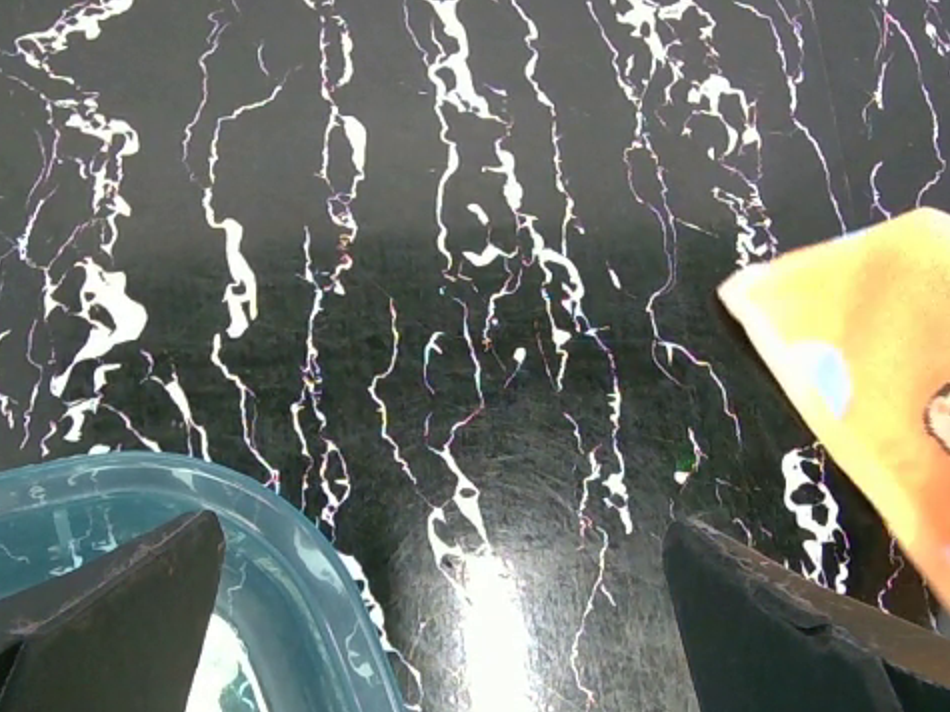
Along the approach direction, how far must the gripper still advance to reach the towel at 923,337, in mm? 184 millimetres
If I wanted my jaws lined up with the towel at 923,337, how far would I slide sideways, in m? right: 0.217 metres
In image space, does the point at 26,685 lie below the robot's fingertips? yes
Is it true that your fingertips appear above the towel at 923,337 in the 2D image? no
